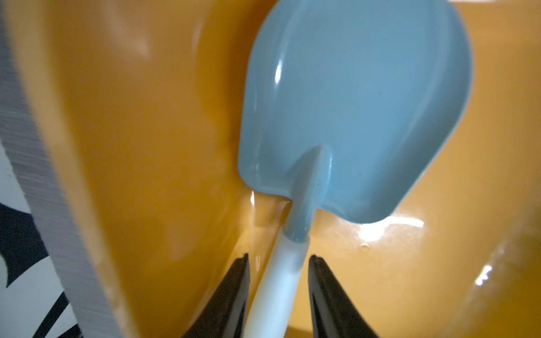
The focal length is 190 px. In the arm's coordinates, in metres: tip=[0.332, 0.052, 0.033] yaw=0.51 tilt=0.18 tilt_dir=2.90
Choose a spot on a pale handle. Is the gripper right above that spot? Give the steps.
Pale handle: pixel (271, 309)
Going straight down, the gripper lands at: (277, 254)
Gap right in the picture ≈ -0.001 m
Gap up in the picture ≈ -0.021 m
Picture right, in the arm's axes = (cos(yaw), sin(yaw)) = (cos(0.51), sin(0.51)) = (0.873, 0.488)
Picture up, in the arm's axes = (-sin(yaw), cos(yaw)) = (-0.488, 0.873)
Move = gap right * picture right + gap up * picture up = -0.001 * (0.873, 0.488) + (-0.021) * (-0.488, 0.873) = (0.009, -0.019) m
Target = tip + move = (0.332, 0.052) + (0.009, -0.019) = (0.341, 0.033) m
Length of the move = sqrt(0.009^2 + (-0.019)^2) = 0.021 m
Lined up (within 0.02 m)? 0.021 >= 0.02, so no
